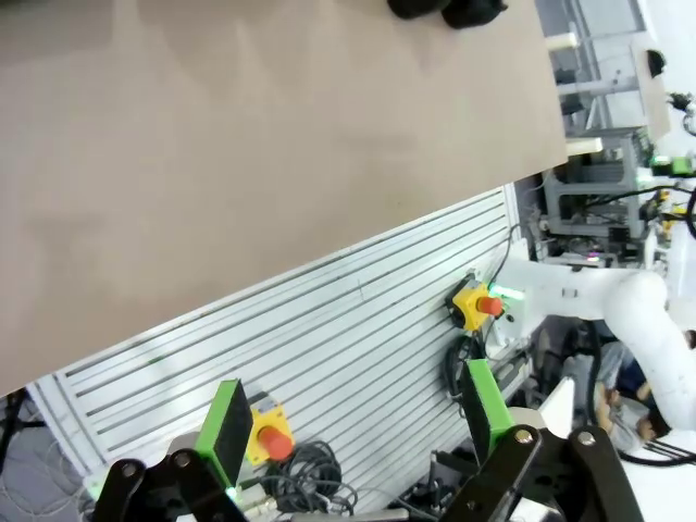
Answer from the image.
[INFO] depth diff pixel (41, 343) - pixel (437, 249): -0.503 m
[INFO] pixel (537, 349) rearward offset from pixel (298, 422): 2.071 m
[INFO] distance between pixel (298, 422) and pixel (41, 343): 0.436 m
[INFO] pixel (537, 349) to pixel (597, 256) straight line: 0.824 m
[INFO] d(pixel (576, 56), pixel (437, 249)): 3.639 m
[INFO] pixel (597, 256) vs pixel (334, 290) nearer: pixel (334, 290)
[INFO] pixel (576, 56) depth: 3.034 m
